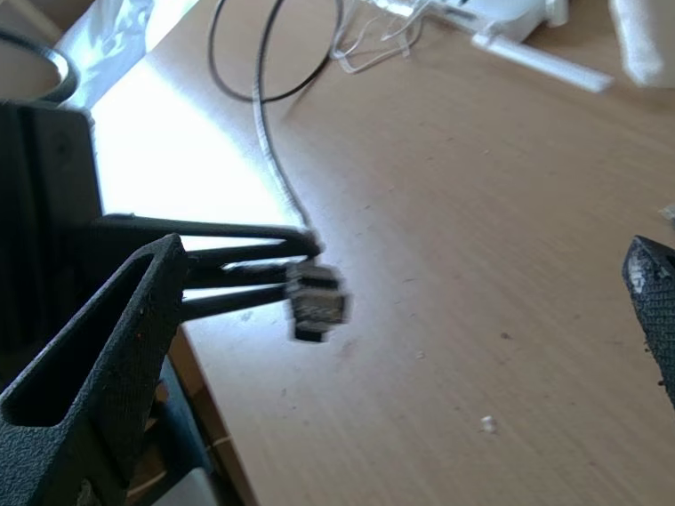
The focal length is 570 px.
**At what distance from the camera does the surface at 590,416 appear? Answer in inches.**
13.3

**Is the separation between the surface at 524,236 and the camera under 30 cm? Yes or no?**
No.

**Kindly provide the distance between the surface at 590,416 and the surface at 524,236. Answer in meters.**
0.148

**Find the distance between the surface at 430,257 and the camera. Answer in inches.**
18.7

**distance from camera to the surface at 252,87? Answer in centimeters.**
82.3

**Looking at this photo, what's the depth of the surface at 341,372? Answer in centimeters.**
46.6

